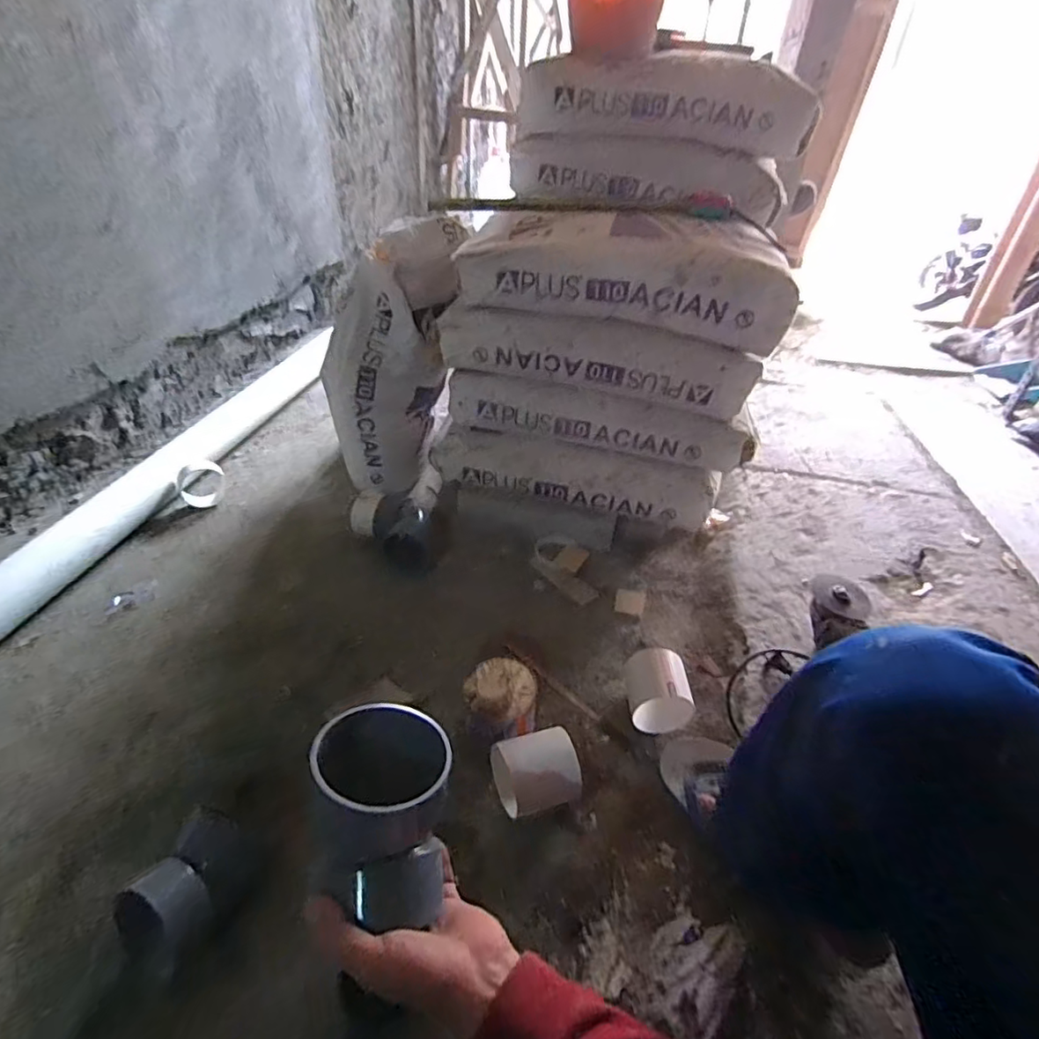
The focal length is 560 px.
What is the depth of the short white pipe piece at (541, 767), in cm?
70.1
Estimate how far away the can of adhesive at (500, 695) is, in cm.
77.4
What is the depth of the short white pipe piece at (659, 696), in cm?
81.9
